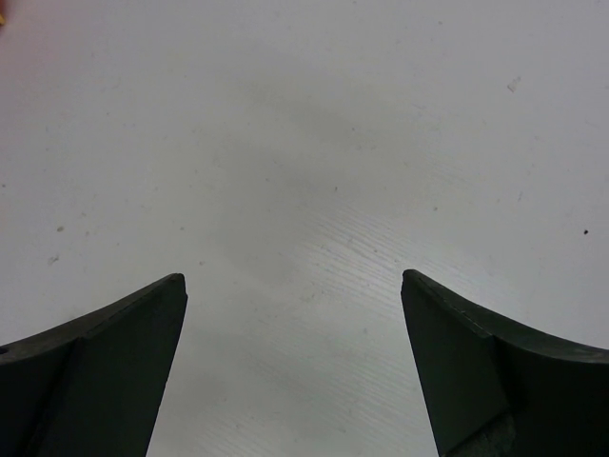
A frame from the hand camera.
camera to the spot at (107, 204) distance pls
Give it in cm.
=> The depth is 32.8 centimetres.
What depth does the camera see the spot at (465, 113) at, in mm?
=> About 342 millimetres.
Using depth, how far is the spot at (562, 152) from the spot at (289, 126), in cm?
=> They're about 24.6 centimetres apart.
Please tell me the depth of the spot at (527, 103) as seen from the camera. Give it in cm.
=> Estimated at 34.4 centimetres.
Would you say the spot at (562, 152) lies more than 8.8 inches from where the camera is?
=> yes
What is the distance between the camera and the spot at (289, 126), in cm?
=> I'd estimate 34.2 centimetres.
